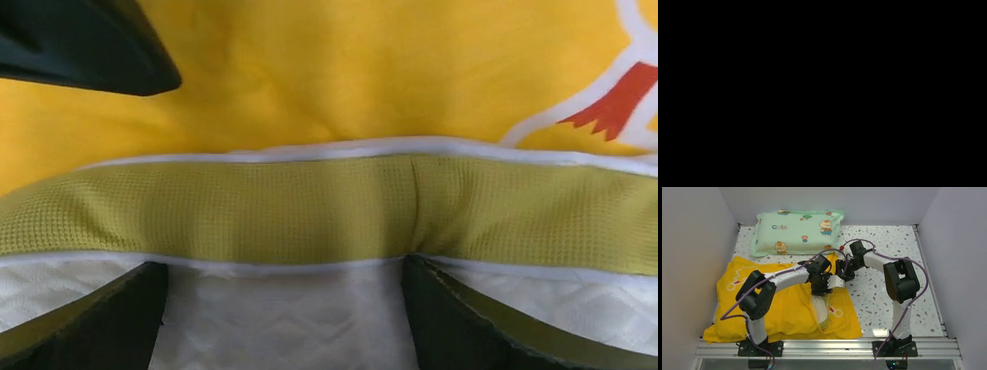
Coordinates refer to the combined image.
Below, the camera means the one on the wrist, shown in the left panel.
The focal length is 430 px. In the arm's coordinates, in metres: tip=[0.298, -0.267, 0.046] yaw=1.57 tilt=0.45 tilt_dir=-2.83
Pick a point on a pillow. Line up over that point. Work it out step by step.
Pillow: at (281, 365)
Spot straight below the gripper: (287, 263)
Offset right in the picture ≈ 0.002 m
Offset up in the picture ≈ -0.026 m
Picture right, in the arm's axes = (cos(yaw), sin(yaw)) = (cos(1.57), sin(1.57)) = (0.001, 1.000)
Picture up, in the arm's axes = (-sin(yaw), cos(yaw)) = (-1.000, 0.001)
Move = offset right × picture right + offset up × picture up = 0.002 × (0.001, 1.000) + (-0.026) × (-1.000, 0.001) = (0.026, 0.002) m
New position = tip + move = (0.298, -0.267) + (0.026, 0.002) = (0.324, -0.265) m
Distance to move = √(0.026² + 0.002²) = 0.026 m
Already lined up (within 0.02 m)? 0.026 ≥ 0.02, so no
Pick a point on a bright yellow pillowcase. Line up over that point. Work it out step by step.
Bright yellow pillowcase: at (337, 33)
Spot straight below the gripper: (287, 263)
Offset right in the picture ≈ 0.013 m
Offset up in the picture ≈ 0.073 m
Picture right, in the arm's axes = (cos(yaw), sin(yaw)) = (cos(1.57), sin(1.57)) = (0.001, 1.000)
Picture up, in the arm's axes = (-sin(yaw), cos(yaw)) = (-1.000, 0.001)
Move = offset right × picture right + offset up × picture up = 0.013 × (0.001, 1.000) + 0.073 × (-1.000, 0.001) = (-0.073, 0.013) m
New position = tip + move = (0.298, -0.267) + (-0.073, 0.013) = (0.225, -0.254) m
Distance to move = √((-0.073)² + 0.013²) = 0.074 m
Already lined up (within 0.02 m)? 0.074 ≥ 0.02, so no
